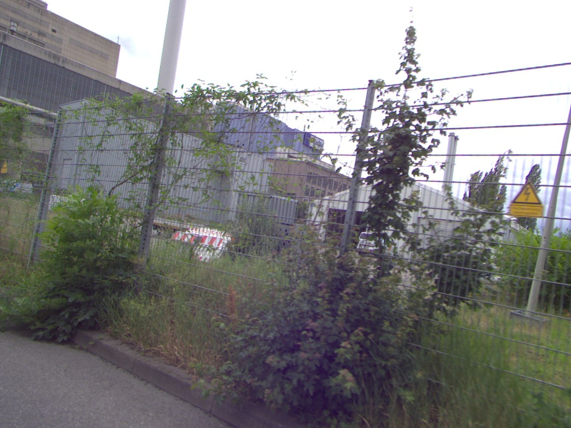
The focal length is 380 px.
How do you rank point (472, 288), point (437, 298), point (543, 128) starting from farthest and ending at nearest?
point (437, 298)
point (472, 288)
point (543, 128)

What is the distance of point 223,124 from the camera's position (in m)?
3.87

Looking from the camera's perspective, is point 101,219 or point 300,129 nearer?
point 300,129

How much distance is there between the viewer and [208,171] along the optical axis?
4.14 m

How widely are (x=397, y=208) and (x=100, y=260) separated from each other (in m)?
3.29

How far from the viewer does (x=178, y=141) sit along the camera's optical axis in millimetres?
4360

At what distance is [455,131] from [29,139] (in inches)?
263

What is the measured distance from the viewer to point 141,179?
455cm

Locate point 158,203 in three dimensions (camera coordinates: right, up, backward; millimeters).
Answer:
(-1490, 116, -4536)

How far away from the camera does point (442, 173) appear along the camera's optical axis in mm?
2915

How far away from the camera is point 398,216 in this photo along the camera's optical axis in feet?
9.72

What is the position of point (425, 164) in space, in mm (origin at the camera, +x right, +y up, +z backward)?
(1109, 378, -2974)

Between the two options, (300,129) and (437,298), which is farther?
(300,129)

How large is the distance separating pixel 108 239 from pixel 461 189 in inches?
142

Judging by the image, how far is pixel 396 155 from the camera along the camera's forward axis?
2.92m

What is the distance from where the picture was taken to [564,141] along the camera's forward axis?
228 cm

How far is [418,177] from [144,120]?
348cm

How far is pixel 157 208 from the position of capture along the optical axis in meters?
4.25

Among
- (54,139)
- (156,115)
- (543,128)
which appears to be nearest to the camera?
(543,128)

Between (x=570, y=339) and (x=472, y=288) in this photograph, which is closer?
(x=472, y=288)

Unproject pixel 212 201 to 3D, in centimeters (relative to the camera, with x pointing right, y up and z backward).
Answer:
(-76, 13, -403)

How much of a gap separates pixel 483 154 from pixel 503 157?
0.62 feet

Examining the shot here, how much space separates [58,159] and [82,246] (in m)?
2.61
